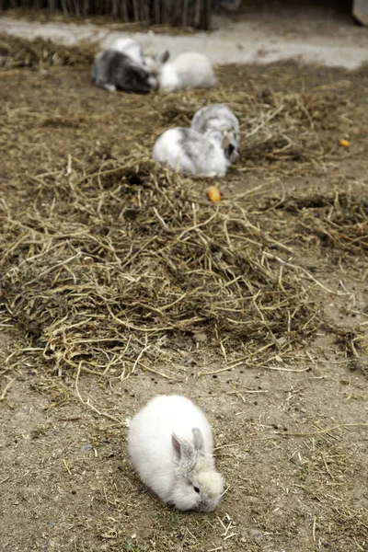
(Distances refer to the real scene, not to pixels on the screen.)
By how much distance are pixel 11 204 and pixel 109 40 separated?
4369mm

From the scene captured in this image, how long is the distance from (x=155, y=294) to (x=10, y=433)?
1436mm

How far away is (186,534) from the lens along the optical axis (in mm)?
3402

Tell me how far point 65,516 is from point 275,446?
1.14m

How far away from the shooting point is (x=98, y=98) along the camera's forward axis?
327 inches

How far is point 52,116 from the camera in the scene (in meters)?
7.71

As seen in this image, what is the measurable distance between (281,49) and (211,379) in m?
6.64

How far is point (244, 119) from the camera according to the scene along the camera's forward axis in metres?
7.57

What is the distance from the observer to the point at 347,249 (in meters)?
5.83

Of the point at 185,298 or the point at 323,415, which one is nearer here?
the point at 323,415

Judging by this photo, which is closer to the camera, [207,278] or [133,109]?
[207,278]

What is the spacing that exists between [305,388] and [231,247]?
1444 millimetres

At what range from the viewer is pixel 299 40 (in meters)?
10.1

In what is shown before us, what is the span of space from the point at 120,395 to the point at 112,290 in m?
0.93

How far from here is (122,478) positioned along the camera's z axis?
369cm

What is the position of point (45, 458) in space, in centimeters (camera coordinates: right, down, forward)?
(-70, 92, 379)

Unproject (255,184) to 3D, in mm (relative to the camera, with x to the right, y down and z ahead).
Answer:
(629, -808, 6652)

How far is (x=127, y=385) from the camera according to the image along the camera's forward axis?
4.31 m

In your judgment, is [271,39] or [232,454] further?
[271,39]

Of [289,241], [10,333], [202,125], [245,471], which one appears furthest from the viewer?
[202,125]

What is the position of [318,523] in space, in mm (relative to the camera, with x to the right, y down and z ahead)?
(630, 1160, 3525)

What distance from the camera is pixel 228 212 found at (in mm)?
6012

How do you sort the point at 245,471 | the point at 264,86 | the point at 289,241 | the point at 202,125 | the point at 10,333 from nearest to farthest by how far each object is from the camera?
the point at 245,471
the point at 10,333
the point at 289,241
the point at 202,125
the point at 264,86
